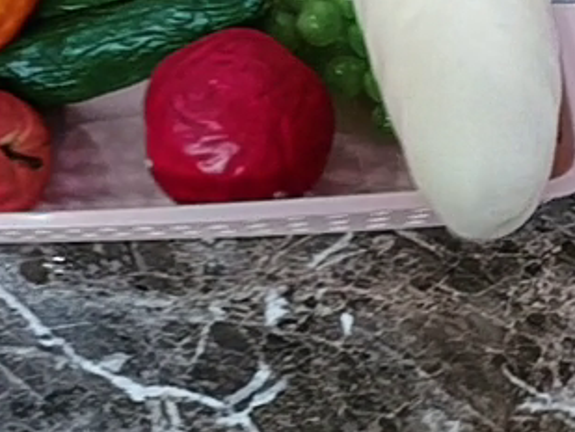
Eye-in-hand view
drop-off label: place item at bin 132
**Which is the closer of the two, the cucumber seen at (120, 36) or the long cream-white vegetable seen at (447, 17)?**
the long cream-white vegetable

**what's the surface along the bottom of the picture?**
dark brown marble-look surface with white veins

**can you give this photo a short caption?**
toy-looking produce in a pink basket

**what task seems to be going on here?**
maybe picking or sorting produce

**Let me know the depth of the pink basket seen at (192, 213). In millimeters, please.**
193 millimetres

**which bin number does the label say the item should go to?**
the label says it should go to bin 132.

